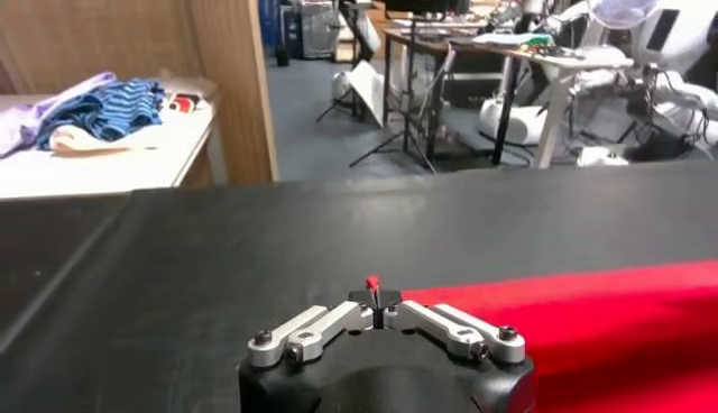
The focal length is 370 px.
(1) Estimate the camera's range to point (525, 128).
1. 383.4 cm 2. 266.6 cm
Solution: 2
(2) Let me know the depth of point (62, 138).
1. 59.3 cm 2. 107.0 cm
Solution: 1
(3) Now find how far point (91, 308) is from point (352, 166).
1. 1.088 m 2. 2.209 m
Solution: 2
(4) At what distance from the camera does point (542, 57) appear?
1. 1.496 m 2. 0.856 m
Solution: 1
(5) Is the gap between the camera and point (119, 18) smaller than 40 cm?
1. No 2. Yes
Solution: 1
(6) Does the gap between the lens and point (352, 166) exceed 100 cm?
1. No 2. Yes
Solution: 2
